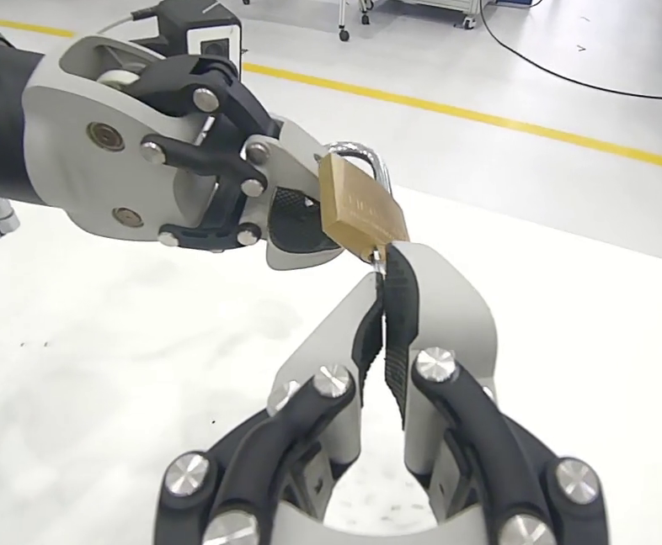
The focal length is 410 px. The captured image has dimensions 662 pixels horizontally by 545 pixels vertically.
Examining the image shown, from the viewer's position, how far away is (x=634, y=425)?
299mm

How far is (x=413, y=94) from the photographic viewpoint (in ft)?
7.16

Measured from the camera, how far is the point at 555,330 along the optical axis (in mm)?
358

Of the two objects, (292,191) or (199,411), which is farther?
(199,411)

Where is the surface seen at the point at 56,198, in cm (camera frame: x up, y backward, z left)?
(2.9, -15.9, 10.5)

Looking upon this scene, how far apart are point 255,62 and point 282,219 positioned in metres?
2.63

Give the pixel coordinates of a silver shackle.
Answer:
(371, 162)

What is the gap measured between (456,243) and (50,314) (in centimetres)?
42.4

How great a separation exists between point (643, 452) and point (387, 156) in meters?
1.65

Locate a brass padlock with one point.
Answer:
[362,207]

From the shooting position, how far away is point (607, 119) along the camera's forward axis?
1.97 meters

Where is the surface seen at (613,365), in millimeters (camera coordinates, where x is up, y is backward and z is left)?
(-83, -333, -254)

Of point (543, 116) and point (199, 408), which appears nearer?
point (199, 408)

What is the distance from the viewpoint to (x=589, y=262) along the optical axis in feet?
1.33

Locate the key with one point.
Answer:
[376, 256]

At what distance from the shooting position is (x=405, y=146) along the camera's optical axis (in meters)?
1.84

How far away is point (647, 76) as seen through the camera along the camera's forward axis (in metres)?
2.34

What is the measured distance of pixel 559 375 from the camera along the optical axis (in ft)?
1.08

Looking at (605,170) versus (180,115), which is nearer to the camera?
(180,115)

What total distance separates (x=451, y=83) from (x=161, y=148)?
2503mm
